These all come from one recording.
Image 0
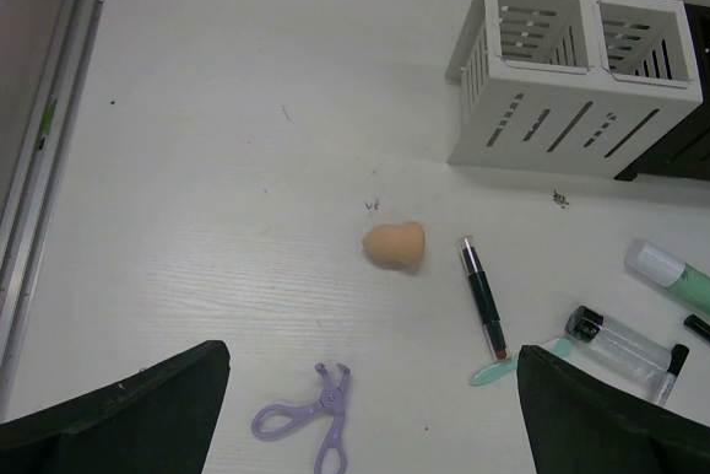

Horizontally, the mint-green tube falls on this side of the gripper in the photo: right
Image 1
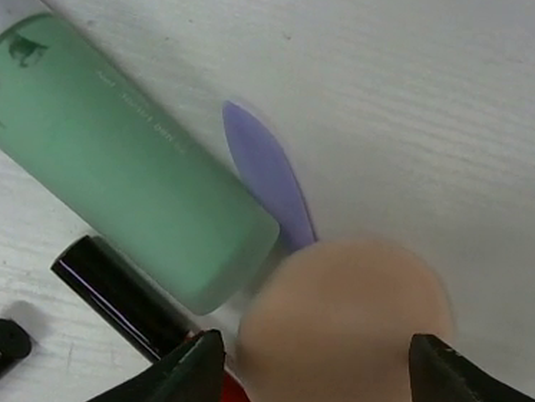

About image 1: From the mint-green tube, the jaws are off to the right as seen in the photo.
